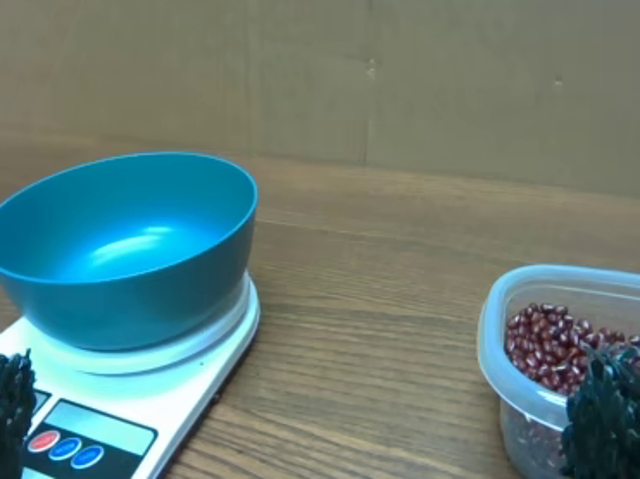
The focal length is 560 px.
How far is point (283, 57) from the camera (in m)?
0.65
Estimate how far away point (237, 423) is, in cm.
32.3
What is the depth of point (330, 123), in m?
0.66
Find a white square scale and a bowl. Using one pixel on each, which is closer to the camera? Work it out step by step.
White square scale: at (119, 400), depth ≈ 31.1 cm
Bowl: at (116, 243), depth ≈ 42.0 cm
Compare the depths: 31.1 < 42.0
Closer to the camera: white square scale
